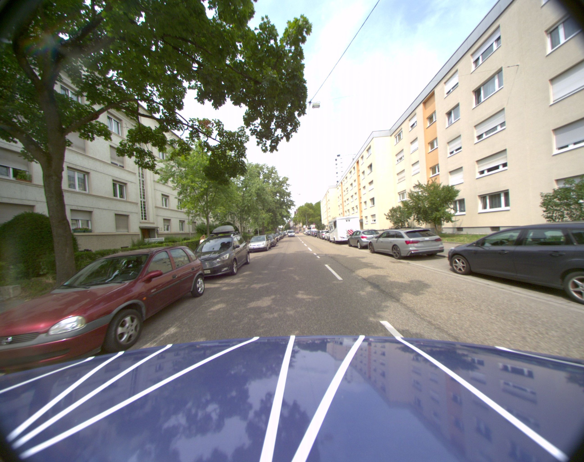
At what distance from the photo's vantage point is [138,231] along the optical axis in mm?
20691

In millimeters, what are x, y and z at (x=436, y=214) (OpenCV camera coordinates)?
(11184, -1439, 16038)

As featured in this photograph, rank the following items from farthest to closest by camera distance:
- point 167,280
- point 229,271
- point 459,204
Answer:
1. point 459,204
2. point 229,271
3. point 167,280

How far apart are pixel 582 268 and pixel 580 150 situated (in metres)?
12.2

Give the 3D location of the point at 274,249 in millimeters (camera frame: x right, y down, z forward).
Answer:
(-1840, 1577, 20209)

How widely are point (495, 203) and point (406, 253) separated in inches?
491

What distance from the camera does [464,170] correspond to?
17.5m

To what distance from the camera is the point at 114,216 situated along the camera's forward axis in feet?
58.7

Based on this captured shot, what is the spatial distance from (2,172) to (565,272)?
22.8 metres

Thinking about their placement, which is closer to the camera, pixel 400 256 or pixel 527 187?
pixel 400 256

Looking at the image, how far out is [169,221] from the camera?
2627cm

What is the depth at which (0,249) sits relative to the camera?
758 centimetres

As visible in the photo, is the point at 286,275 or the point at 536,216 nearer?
the point at 286,275

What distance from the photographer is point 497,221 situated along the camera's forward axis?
48.6 feet

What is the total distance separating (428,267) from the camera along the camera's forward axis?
8438 mm

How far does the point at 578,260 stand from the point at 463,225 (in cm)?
1753

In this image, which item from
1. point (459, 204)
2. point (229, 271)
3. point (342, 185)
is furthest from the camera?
point (342, 185)

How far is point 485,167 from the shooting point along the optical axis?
15.6 meters

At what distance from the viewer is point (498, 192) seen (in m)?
14.6

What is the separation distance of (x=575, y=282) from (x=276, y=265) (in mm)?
8886

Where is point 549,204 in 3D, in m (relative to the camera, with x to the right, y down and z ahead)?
(11.84, -1.30, 9.46)

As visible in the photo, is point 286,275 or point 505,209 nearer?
point 286,275

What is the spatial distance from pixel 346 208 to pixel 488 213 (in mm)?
40664
